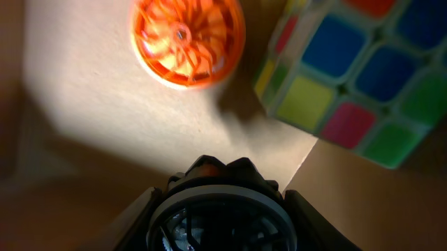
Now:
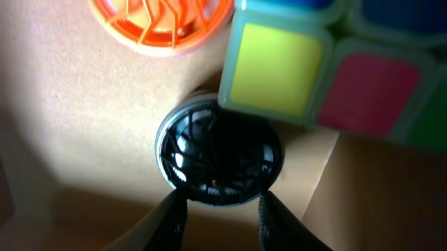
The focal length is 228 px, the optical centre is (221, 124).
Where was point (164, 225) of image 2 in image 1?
on the gripper
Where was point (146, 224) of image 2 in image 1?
on the gripper
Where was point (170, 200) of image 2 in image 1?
on the gripper
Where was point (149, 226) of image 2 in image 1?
on the gripper
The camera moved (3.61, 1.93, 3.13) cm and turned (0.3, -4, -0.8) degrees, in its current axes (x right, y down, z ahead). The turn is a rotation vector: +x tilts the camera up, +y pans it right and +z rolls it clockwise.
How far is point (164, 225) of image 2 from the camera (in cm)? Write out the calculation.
Match in image 1: it moves with the camera, so can't triangulate
Depth ≈ 7.0 cm
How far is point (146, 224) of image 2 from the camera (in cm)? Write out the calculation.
Match in image 1: it moves with the camera, so can't triangulate
Depth ≈ 6.8 cm
